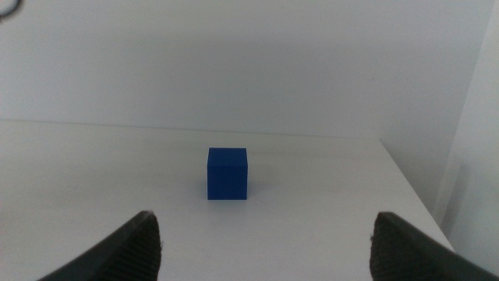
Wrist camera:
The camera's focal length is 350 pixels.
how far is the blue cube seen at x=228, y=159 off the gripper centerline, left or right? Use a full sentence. With respect to the gripper tips, the lateral displacement of the blue cube seen at x=228, y=159 is 0.033 meters left.
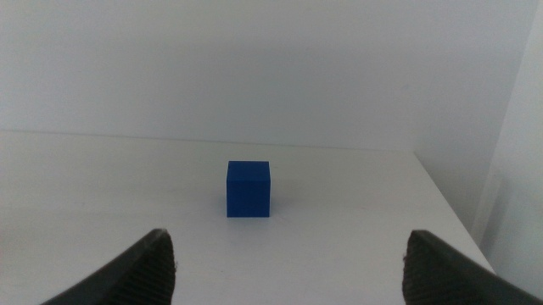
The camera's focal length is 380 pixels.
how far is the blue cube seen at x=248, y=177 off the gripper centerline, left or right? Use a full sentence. With respect to the gripper tips, the lateral displacement of the blue cube seen at x=248, y=177 is 0.032 meters left.
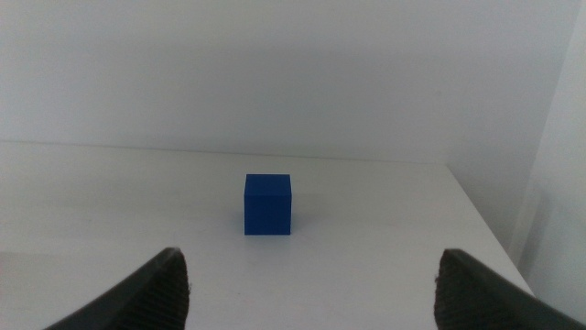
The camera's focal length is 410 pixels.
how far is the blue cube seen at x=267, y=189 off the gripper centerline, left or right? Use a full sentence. With respect to the gripper tips, the lateral displacement of the blue cube seen at x=267, y=189 is 0.033 meters left.
